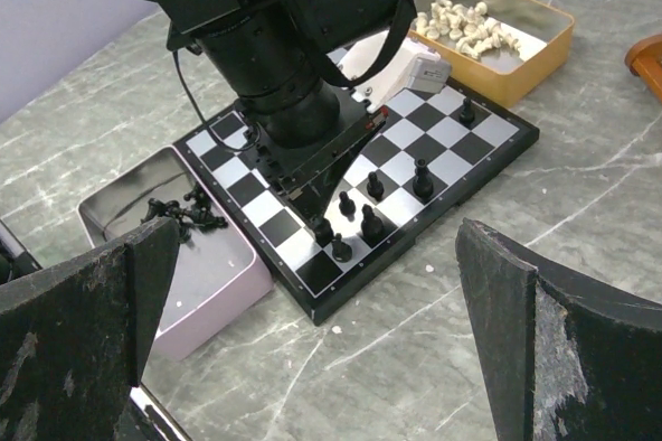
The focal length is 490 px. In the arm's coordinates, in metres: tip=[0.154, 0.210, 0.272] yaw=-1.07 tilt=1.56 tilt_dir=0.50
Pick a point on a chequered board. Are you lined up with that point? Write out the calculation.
Chequered board: at (472, 150)
Where the gripper would land, going straight down: (398, 425)
Error right in the image ≈ 0.092 m
Error up in the image ≈ 0.233 m
Image right, in the arm's axes = (cos(yaw), sin(yaw)) = (cos(-1.07), sin(-1.07)) = (0.480, -0.877)
Image up, in the arm's axes = (-sin(yaw), cos(yaw)) = (0.877, 0.480)
Move = error right · image right + error up · image up = 0.092 · (0.480, -0.877) + 0.233 · (0.877, 0.480) = (0.249, 0.031) m
New position = tip + move = (0.154, 0.210) + (0.249, 0.031) = (0.403, 0.241) m
Distance to move = √(0.249² + 0.031²) = 0.251 m
Lined up (within 0.02 m)? 0.251 ≥ 0.02, so no
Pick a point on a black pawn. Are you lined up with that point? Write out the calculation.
Black pawn: at (422, 185)
Where the gripper would land, going straight down: (398, 425)
Error right in the image ≈ 0.039 m
Error up in the image ≈ 0.193 m
Image right, in the arm's axes = (cos(yaw), sin(yaw)) = (cos(-1.07), sin(-1.07)) = (0.480, -0.877)
Image up, in the arm's axes = (-sin(yaw), cos(yaw)) = (0.877, 0.480)
Move = error right · image right + error up · image up = 0.039 · (0.480, -0.877) + 0.193 · (0.877, 0.480) = (0.188, 0.058) m
New position = tip + move = (0.154, 0.210) + (0.188, 0.058) = (0.342, 0.268) m
Distance to move = √(0.188² + 0.058²) = 0.197 m
Lined up (within 0.02 m)? 0.197 ≥ 0.02, so no
